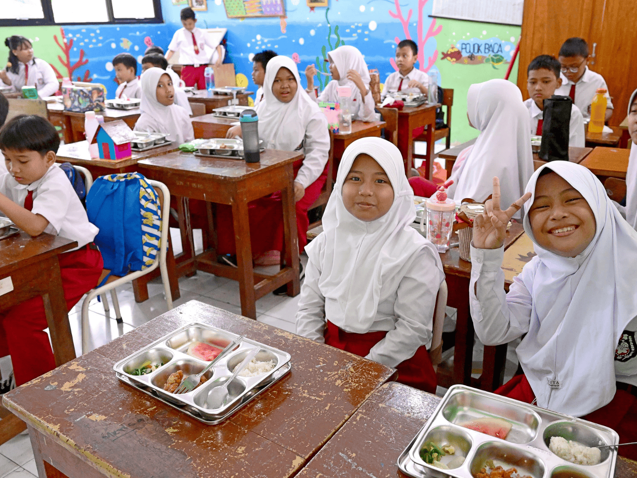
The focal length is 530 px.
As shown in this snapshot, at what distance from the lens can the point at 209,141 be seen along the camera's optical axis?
3.39 metres

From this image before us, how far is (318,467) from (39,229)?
1570 millimetres

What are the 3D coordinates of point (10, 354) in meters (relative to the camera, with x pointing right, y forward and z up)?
(-1.23, 2.18, -0.46)

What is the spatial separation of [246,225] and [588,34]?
4.51 metres

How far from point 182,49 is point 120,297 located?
20.4 feet

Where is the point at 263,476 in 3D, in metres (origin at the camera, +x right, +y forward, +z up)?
(-0.10, 0.93, -0.41)

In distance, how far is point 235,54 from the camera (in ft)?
28.0

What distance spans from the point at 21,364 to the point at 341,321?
1335 mm

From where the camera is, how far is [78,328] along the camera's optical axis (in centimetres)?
297

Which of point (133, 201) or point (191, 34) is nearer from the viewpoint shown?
point (133, 201)

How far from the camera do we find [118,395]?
3.80 ft

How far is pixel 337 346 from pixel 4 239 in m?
1.30

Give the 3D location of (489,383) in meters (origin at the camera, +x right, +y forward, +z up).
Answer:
(0.63, 1.93, -0.53)

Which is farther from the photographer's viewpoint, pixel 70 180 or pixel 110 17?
pixel 110 17

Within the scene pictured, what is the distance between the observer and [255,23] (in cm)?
814

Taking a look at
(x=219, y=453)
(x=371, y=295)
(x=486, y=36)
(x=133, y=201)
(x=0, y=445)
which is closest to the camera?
(x=219, y=453)

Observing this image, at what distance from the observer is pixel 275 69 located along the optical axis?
357cm

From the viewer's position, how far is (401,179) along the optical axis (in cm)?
163

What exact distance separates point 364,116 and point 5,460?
352cm

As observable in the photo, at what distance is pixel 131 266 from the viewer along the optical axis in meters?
2.47

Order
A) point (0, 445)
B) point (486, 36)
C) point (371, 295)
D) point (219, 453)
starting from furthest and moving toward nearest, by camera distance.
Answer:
point (486, 36) → point (0, 445) → point (371, 295) → point (219, 453)

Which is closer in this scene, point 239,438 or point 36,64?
point 239,438

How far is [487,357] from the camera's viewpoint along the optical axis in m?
1.90
